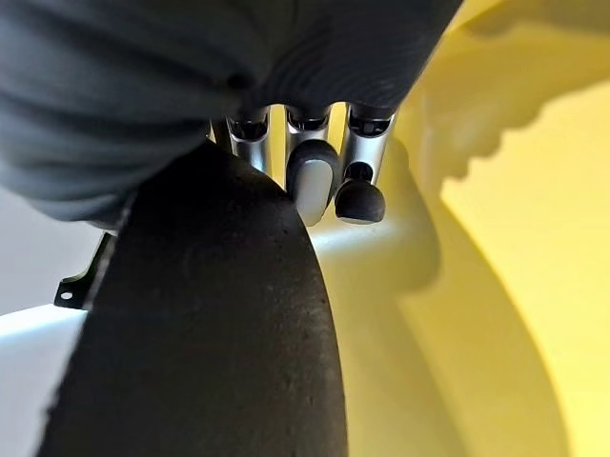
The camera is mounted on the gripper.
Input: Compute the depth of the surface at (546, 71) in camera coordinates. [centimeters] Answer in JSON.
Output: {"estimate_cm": 13.9}
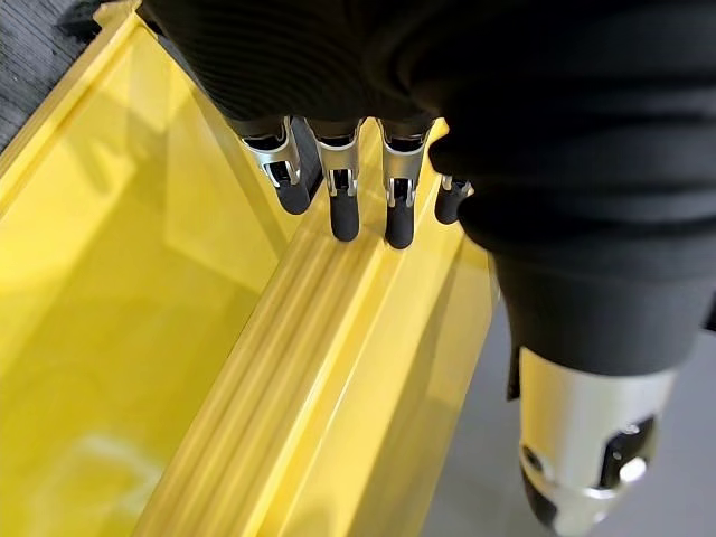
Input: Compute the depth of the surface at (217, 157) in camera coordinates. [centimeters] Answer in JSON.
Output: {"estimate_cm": 49.7}
